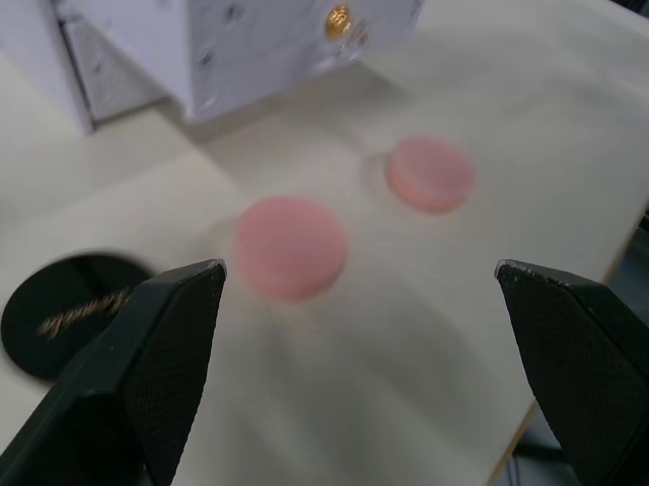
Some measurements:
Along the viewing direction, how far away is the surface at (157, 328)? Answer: It's 63 mm away.
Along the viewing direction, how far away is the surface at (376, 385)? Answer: It's 166 mm away.
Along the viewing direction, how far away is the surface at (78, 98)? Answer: It's 206 mm away.
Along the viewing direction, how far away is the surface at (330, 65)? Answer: It's 190 mm away.
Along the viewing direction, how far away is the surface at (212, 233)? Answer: It's 200 mm away.
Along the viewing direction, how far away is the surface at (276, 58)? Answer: It's 163 mm away.
